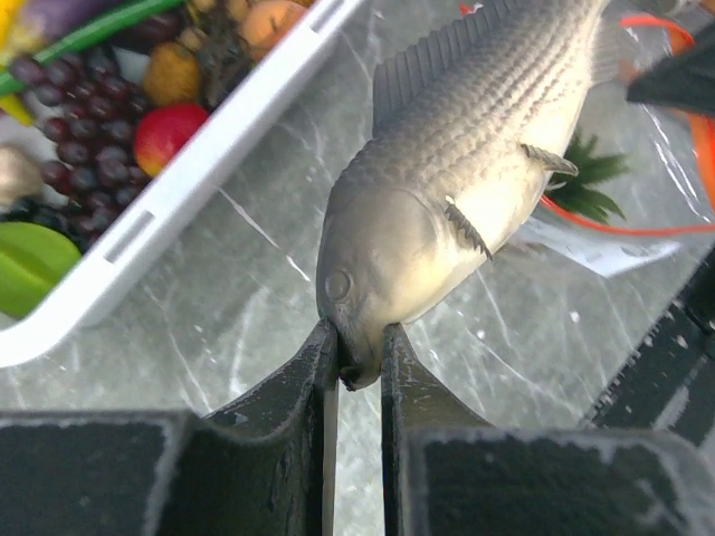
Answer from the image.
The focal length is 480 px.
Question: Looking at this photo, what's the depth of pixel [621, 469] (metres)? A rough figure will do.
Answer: 0.03 m

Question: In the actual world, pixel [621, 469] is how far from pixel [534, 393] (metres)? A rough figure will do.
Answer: 0.47 m

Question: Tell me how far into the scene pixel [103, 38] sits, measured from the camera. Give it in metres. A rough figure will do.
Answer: 0.41 m

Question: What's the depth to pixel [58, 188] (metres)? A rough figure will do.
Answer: 0.39 m

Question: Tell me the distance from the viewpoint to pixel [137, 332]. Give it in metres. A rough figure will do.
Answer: 0.42 m

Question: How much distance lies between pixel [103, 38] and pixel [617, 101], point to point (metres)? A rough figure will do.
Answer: 0.53 m

